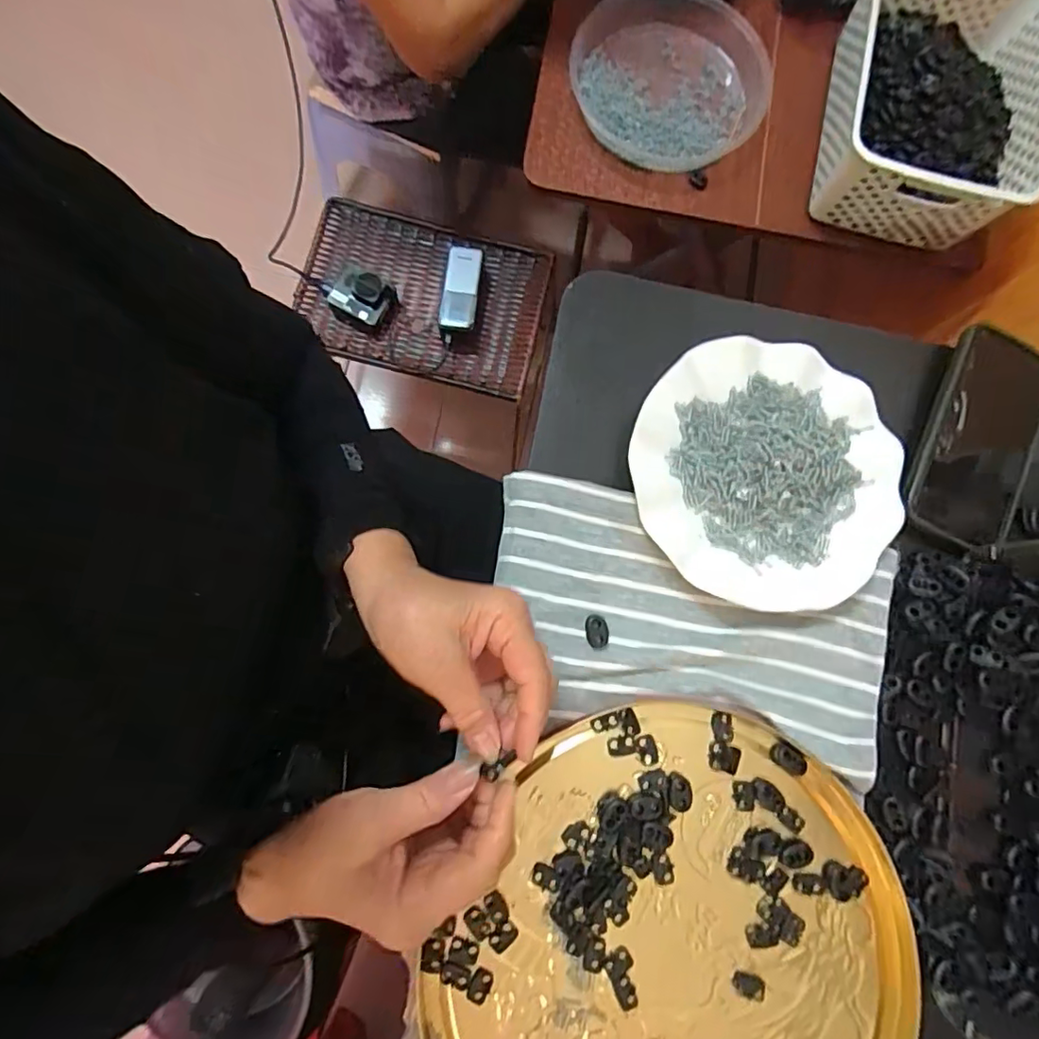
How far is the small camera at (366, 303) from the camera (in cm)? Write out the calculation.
Edges: (326, 286), (390, 319)
Actual size: about 10.7 cm
Apparent size = sqrt((390 - 326)^2 + (319 - 286)^2) = 72 px
Focal length: about 570 px
Distance from the camera = focal length * actual size / apparent size = 570 * 10.7 / 72 = 84.7 cm
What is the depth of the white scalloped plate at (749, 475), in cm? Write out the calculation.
Edges: (627, 459), (904, 459)
Actual size: about 19.2 cm
Apparent size = 904 - 627 = 277 px
Distance from the camera = focal length * actual size / apparent size = 570 * 19.2 / 277 = 39.5 cm
